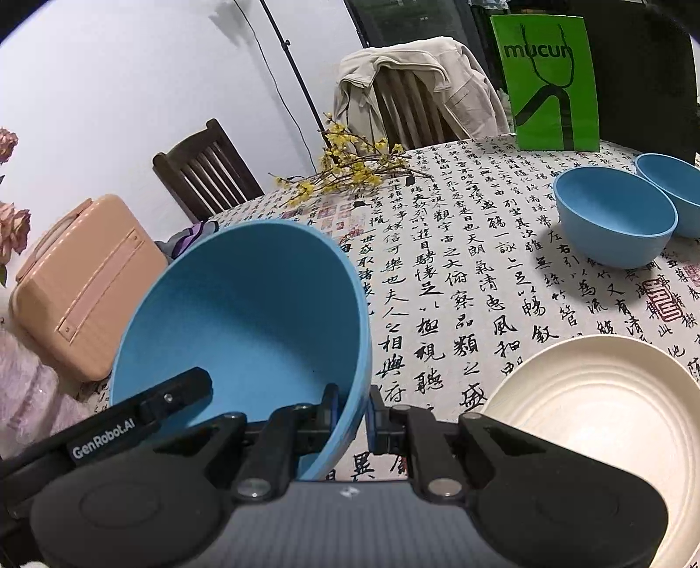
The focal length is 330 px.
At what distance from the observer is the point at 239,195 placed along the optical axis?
3.703ft

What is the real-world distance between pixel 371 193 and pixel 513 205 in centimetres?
25.4

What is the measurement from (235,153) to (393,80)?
2.232 feet

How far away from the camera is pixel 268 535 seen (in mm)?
42

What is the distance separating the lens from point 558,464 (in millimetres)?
55

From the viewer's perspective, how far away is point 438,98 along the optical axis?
0.991 meters

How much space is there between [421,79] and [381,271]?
1041 millimetres

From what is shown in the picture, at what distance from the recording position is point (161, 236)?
0.802 m

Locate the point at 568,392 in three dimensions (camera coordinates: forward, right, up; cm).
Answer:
(19.8, 16.2, -5.7)

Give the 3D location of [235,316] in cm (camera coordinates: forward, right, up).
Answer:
(18.9, -7.0, -0.1)

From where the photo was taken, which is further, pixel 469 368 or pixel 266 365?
pixel 469 368

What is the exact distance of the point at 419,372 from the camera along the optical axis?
28.3cm

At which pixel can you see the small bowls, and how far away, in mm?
[612,219], 294 mm

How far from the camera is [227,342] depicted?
189 mm

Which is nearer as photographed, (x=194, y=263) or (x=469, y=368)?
(x=194, y=263)

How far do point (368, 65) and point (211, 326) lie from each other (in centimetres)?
121.1

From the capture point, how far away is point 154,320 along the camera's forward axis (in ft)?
0.541

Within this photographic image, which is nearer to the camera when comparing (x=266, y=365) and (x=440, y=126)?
(x=266, y=365)
